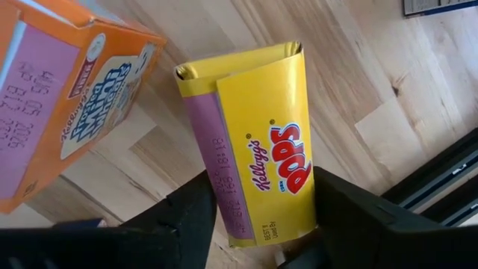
From the end effector fingertips to the yellow cereal box at (261, 149) it is 3 centimetres.
